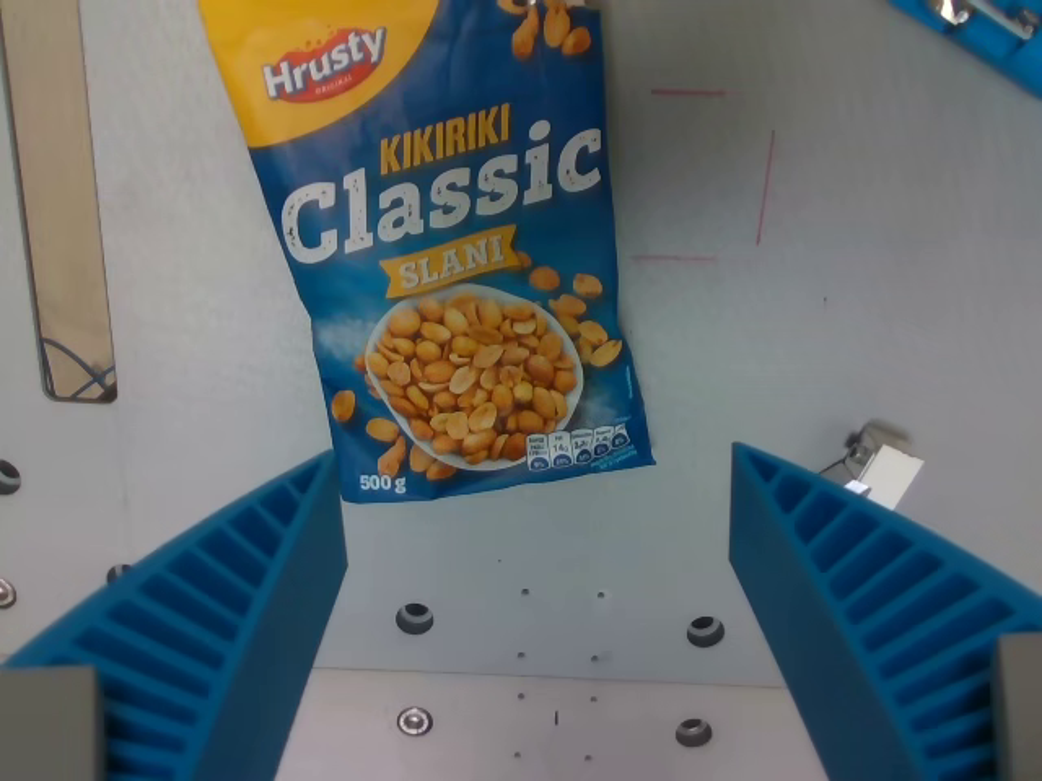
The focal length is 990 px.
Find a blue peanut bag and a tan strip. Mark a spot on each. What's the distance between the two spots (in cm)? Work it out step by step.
Blue peanut bag: at (464, 244), depth ≈ 37.4 cm
Tan strip: at (57, 196), depth ≈ 40.0 cm
Offset in the image plane ≈ 16.6 cm
Depth offset = 40.0 − 37.4 = 2.6 cm
Total distance = √(offset in the image plane² + depth offset²) = √(16.6² + 2.6²) = 16.8 cm
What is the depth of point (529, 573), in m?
0.479
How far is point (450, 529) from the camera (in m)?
0.467
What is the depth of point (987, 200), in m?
0.406
